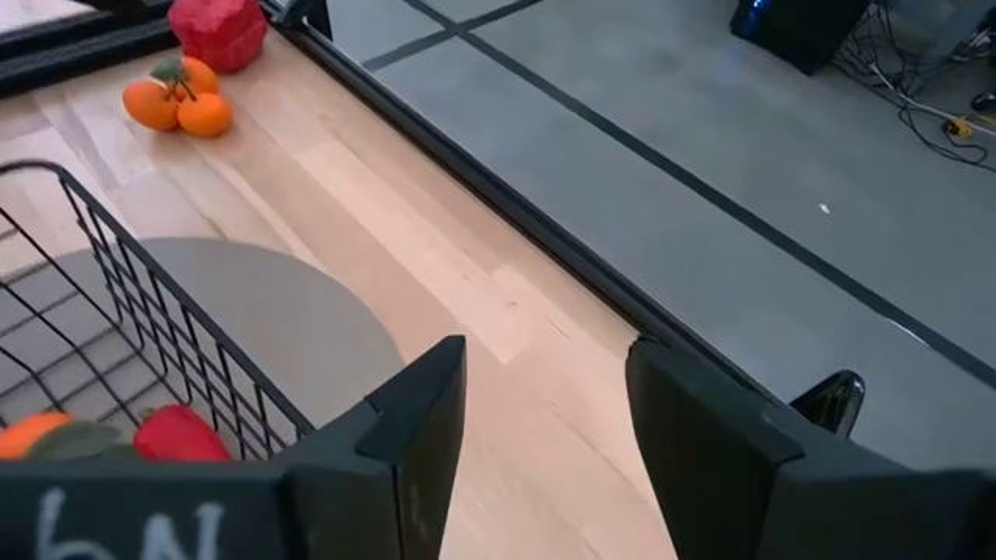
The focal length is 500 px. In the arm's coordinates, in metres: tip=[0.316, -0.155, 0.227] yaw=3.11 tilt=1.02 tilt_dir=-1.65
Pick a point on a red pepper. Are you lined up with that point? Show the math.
Red pepper: at (175, 436)
Spot straight below the gripper: (480, 556)
Error right in the picture ~ -0.178 m
Error up in the picture ~ 0.050 m
Picture right, in the arm's axes = (cos(yaw), sin(yaw)) = (cos(3.11), sin(3.11)) = (-1.000, 0.032)
Picture up, in the arm's axes = (-sin(yaw), cos(yaw)) = (-0.032, -1.000)
Move = error right * picture right + error up * picture up = -0.178 * (-1.000, 0.032) + 0.050 * (-0.032, -1.000) = (0.176, -0.056) m
New position = tip + move = (0.316, -0.155) + (0.176, -0.056) = (0.492, -0.211) m
Length of the move = sqrt(0.176**2 + (-0.056)**2) = 0.185 m
Lined up (within 0.02 m)? 0.185 >= 0.02, so no
